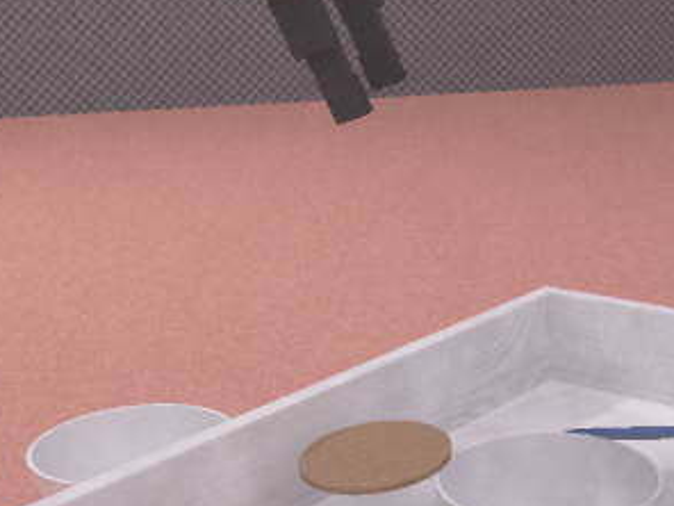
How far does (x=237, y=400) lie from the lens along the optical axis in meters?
0.937

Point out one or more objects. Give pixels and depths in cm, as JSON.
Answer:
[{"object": "coaster", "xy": [374, 456], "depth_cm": 67.8}, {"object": "bowl", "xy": [549, 495], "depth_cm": 69.5}]

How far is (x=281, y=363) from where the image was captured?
1.016 metres

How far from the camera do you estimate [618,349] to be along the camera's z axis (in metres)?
0.884

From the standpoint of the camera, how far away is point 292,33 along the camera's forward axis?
2.555 ft

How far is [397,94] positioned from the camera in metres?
2.801
